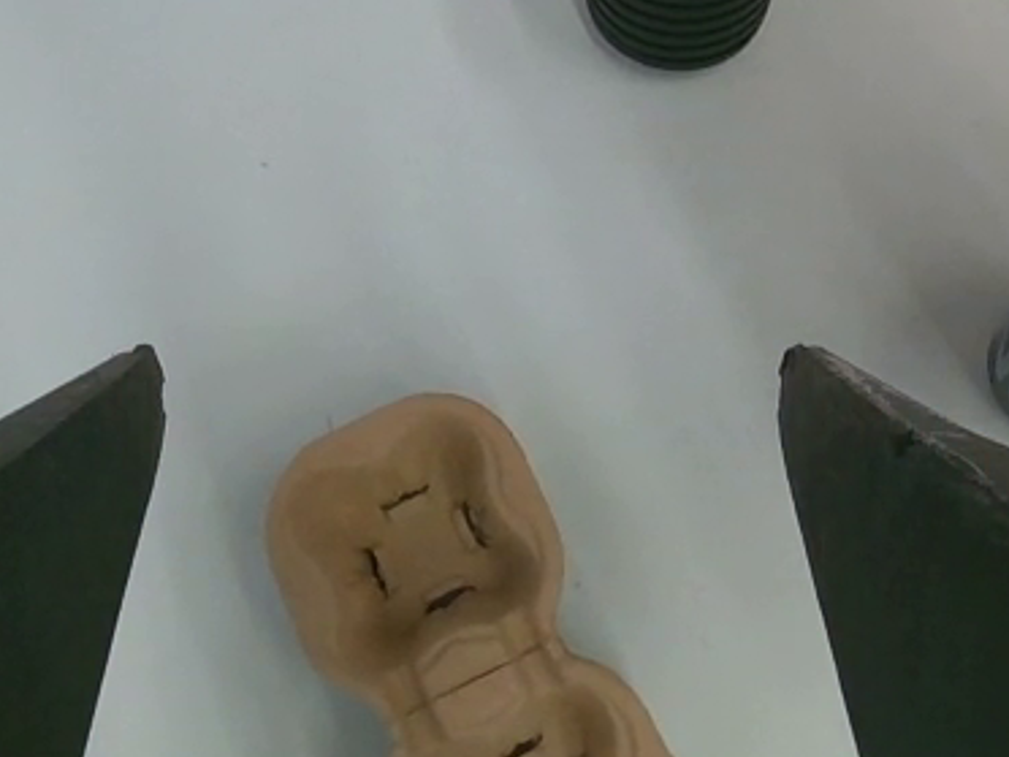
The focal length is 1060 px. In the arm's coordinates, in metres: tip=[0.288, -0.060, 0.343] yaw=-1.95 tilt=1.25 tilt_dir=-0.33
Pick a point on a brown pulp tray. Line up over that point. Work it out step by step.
Brown pulp tray: pixel (419, 557)
Going straight down, the gripper lands at: (565, 541)
Gap right in the image ≈ -0.062 m
Gap up in the image ≈ -0.003 m
Image right, in the arm's axes = (cos(yaw), sin(yaw)) = (cos(-1.95), sin(-1.95)) = (-0.370, -0.929)
Image up, in the arm's axes = (-sin(yaw), cos(yaw)) = (0.929, -0.370)
Move = gap right × image right + gap up × image up = -0.062 × (-0.370, -0.929) + (-0.003) × (0.929, -0.370) = (0.020, 0.059) m
Target = tip + move = (0.288, -0.060) + (0.020, 0.059) = (0.308, -0.001) m
Distance to move = √(0.020² + 0.059²) = 0.062 m
Lined up before moving (within 0.02 m)? 0.062 ≥ 0.02, so no
